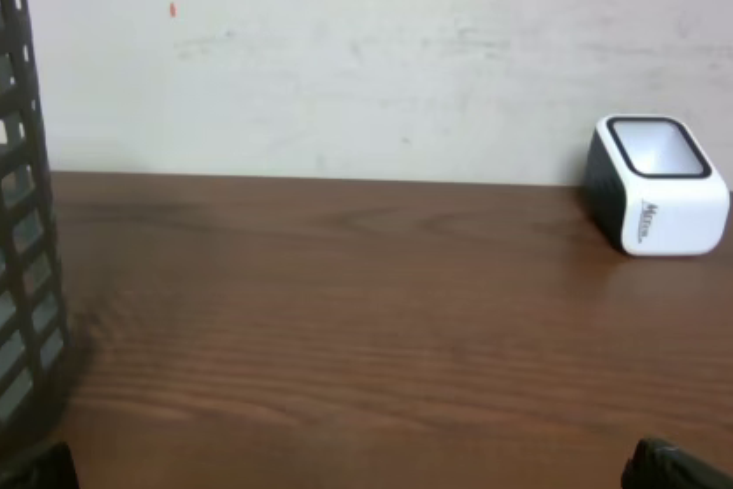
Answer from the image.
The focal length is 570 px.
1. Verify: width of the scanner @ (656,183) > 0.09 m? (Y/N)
Y.
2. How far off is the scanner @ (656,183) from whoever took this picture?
Maybe 461 mm.
